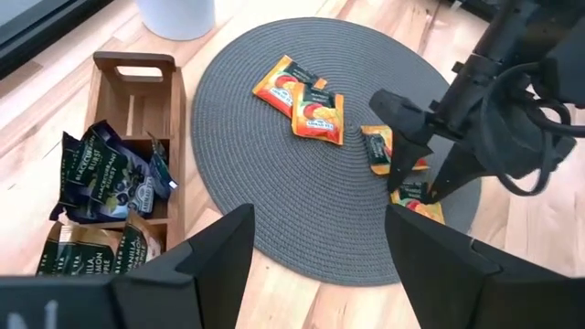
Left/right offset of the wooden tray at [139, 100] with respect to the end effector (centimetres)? left 17.7 cm
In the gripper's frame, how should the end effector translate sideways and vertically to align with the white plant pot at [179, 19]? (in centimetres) left 14.6 cm, then up 10.1 cm
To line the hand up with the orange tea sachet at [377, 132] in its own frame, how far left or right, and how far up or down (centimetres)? right 9.1 cm, then down 3.0 cm
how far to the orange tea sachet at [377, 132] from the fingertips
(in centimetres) about 28.2 cm
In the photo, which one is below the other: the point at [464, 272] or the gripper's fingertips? the point at [464, 272]
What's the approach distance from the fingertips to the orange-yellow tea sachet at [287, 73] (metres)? about 0.299 m
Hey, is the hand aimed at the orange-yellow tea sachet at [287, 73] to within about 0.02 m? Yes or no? no
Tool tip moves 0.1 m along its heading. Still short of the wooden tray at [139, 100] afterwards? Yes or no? yes
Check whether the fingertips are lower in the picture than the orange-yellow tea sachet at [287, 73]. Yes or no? yes
